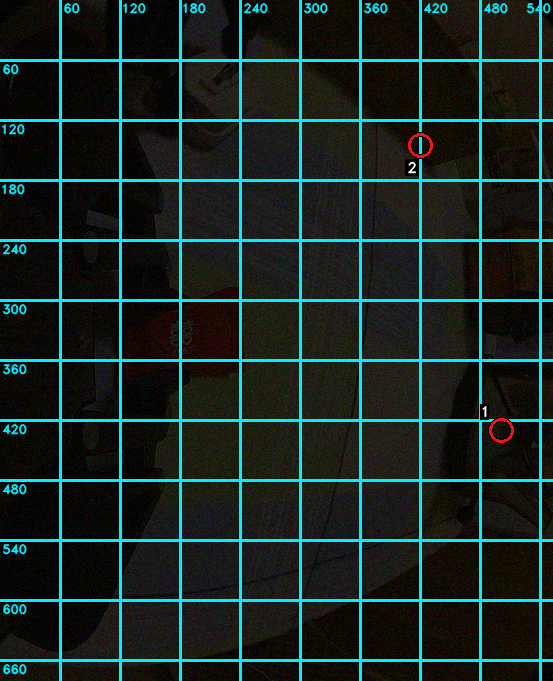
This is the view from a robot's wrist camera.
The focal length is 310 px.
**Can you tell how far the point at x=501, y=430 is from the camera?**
30.8 cm

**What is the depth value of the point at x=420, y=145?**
33.8 cm

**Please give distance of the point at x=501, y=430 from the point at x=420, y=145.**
39.6 cm

